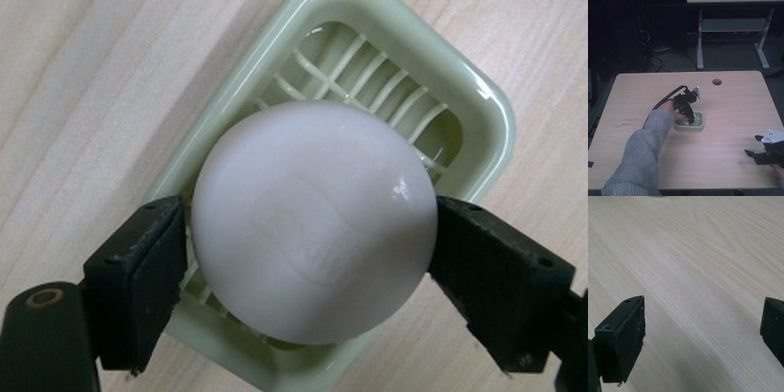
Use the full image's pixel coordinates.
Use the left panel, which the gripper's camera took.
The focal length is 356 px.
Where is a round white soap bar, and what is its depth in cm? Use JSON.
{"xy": [314, 221], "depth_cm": 7.5}
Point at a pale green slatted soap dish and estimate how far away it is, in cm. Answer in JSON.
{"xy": [475, 105], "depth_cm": 10.9}
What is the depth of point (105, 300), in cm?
6.5
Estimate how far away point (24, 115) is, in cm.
12.6
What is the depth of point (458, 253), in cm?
8.3
